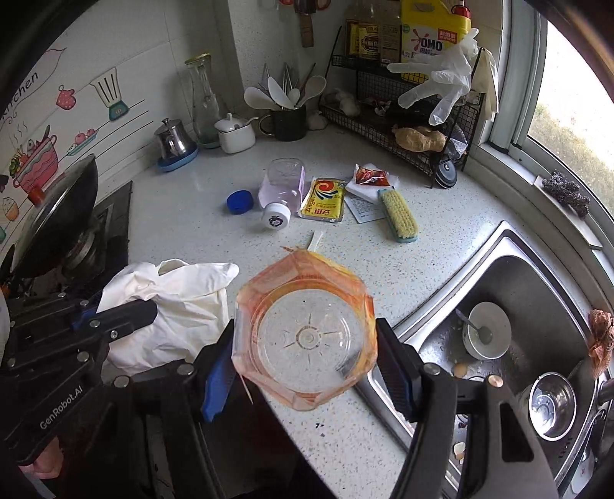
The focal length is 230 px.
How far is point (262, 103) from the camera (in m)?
0.442
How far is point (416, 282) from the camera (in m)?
0.279
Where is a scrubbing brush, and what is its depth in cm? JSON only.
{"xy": [403, 226], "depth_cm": 30.4}
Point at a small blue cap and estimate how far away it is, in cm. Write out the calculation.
Position in the image: (240, 201)
Endpoints: (228, 207), (252, 196)
Apparent size = √((252 − 228)² + (207 − 196)²) = 26 px
Real size ≈ 4.3 cm
Depth = focal length × real size ÷ apparent size = 230 × 4.3 ÷ 26 = 38.0 cm
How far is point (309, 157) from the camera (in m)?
0.465
